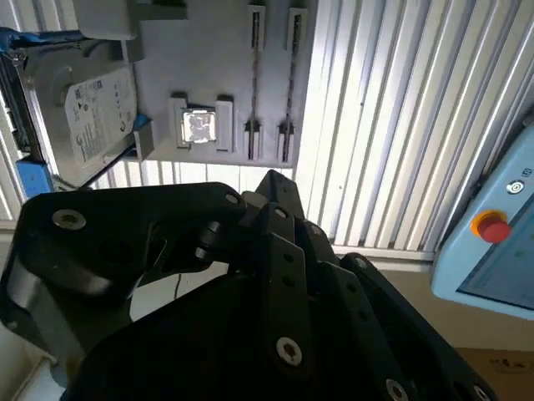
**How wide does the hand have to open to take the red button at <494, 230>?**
It's about 31 millimeters across.

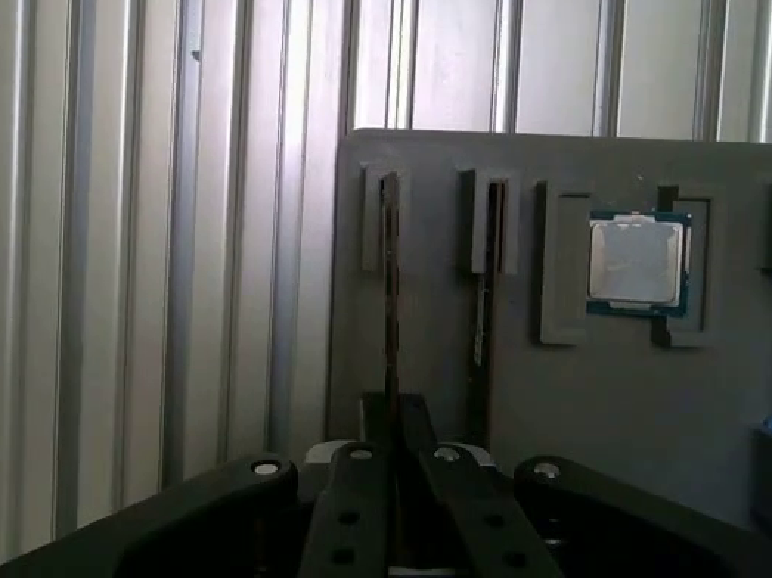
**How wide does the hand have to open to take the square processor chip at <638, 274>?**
It's about 32 millimeters across.

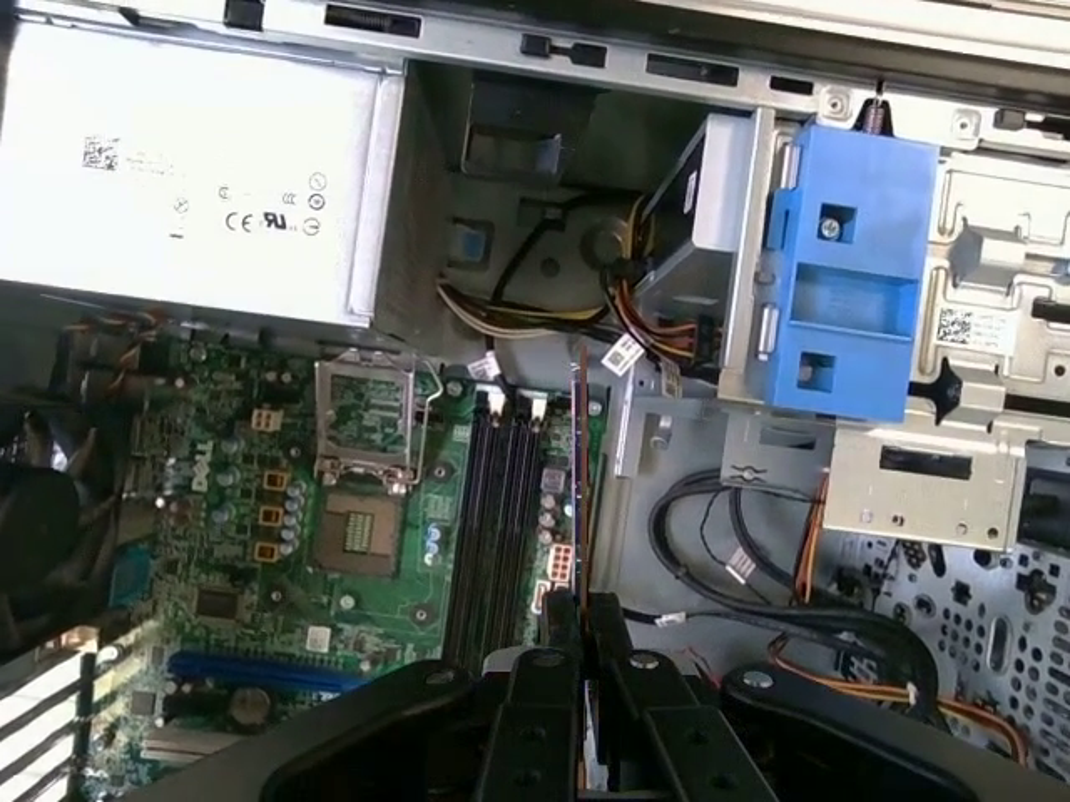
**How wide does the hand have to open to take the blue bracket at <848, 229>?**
It's about 43 millimeters across.

